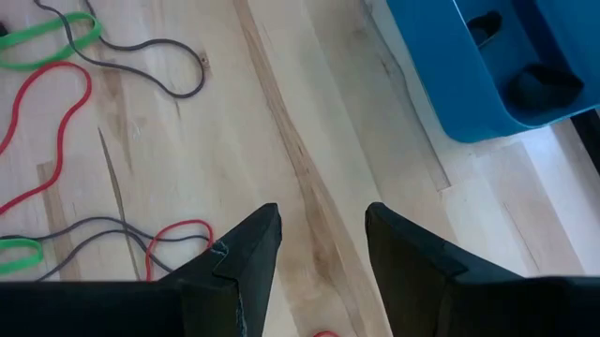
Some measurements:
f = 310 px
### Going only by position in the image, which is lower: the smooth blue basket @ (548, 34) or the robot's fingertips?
The robot's fingertips.

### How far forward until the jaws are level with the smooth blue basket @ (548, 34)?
Approximately 177 mm.

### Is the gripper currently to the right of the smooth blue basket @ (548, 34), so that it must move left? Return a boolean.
False

